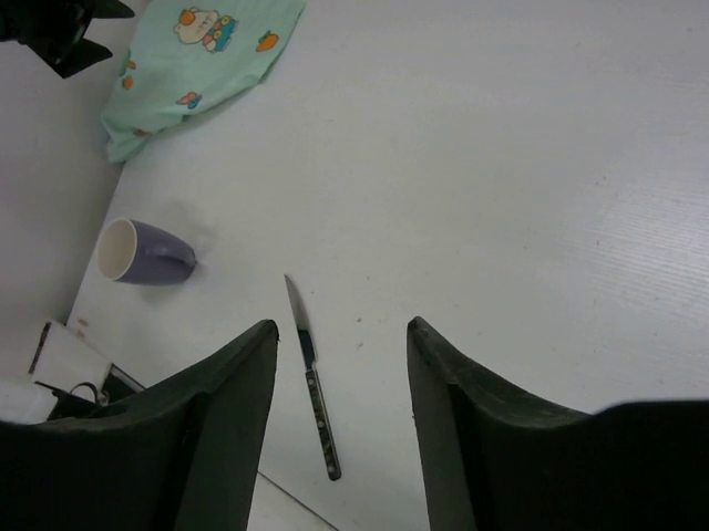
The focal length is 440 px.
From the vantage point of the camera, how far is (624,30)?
39.5 cm

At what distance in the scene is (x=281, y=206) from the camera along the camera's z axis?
55.4cm

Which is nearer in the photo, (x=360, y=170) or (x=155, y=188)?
(x=360, y=170)

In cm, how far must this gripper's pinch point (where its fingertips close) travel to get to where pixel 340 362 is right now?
33.5

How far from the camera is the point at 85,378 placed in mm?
678

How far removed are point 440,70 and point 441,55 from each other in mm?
18

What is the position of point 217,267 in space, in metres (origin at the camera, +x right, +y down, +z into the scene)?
(-0.188, -0.002, 0.591)

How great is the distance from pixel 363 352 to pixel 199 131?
1.423ft

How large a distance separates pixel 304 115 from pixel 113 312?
42.9cm

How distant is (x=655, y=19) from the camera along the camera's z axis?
385 millimetres

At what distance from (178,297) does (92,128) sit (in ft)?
1.099

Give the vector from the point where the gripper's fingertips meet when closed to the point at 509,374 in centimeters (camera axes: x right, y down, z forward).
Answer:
(14.1, 7.5, 24.1)

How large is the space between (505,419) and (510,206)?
38.5cm

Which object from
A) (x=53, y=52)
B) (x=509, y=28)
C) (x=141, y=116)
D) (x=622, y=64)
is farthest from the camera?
(x=141, y=116)

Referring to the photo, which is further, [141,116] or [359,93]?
[141,116]

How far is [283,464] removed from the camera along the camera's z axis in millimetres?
484

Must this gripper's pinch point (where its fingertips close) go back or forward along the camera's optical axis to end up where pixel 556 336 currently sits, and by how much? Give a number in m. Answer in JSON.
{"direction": "forward", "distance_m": 0.227}

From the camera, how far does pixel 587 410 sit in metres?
0.355

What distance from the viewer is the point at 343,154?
521 millimetres

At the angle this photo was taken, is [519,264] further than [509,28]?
No

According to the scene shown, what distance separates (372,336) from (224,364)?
0.368 m

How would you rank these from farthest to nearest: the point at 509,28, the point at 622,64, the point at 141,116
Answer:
the point at 141,116 → the point at 509,28 → the point at 622,64

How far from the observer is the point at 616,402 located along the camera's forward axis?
1.140 ft

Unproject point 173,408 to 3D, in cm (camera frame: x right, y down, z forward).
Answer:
(-3.1, 2.4, 7.3)

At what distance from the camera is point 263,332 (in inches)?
5.01

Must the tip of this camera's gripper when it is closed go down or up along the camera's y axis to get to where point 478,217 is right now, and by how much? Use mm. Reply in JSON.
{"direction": "up", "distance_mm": 70}

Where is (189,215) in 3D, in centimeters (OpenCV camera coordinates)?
(-24.3, -7.8, 63.6)
